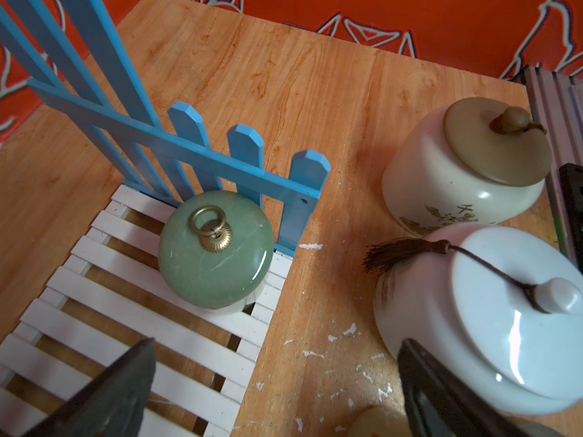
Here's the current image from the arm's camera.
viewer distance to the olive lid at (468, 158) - 228 mm
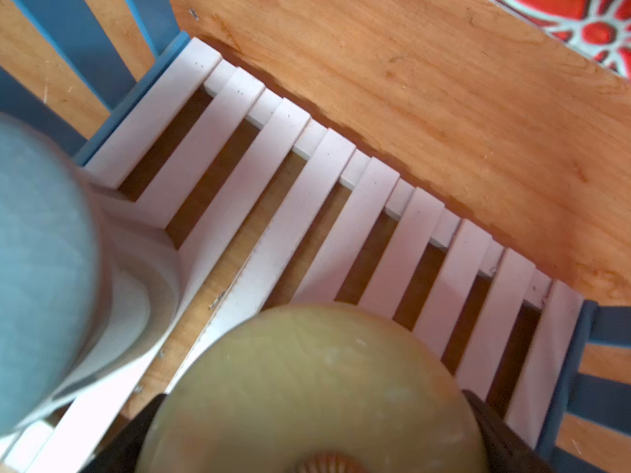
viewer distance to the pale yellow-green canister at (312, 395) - 67 mm
